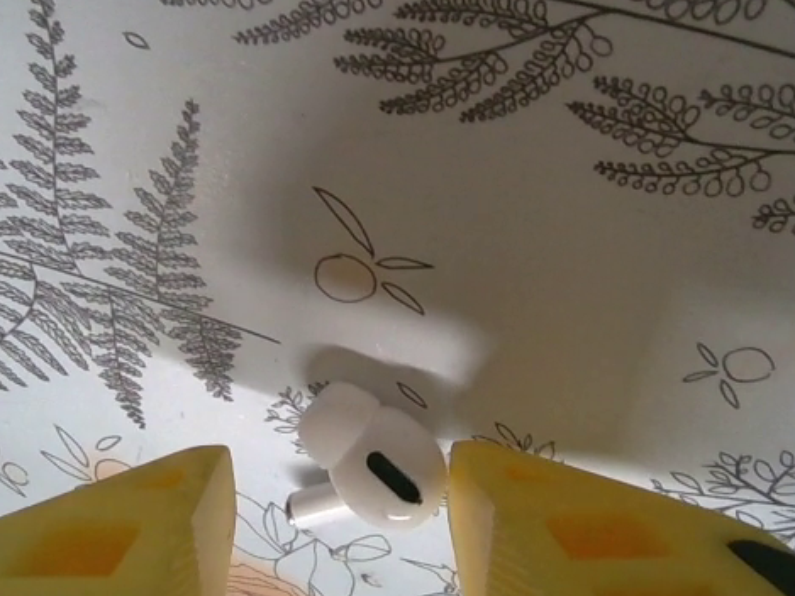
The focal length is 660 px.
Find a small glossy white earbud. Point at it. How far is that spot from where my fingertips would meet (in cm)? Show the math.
Where the fingertips would meet: at (342, 473), depth ~ 9.3 cm
Small glossy white earbud: at (383, 459), depth ~ 9.4 cm
Forward = object depth - fingertip depth = 9.4 - 9.3 = 0.1 cm
Right of the fingertips ~ 0.6 cm
Down from the fingertips ~ -0.2 cm
Distance = sqrt(forward**2 + right**2 + down**2) = sqrt(0.1**2 + 0.6**2 + (-0.2)**2) = 0.6 cm
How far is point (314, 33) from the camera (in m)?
0.076
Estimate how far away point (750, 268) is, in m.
0.077
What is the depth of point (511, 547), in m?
0.065
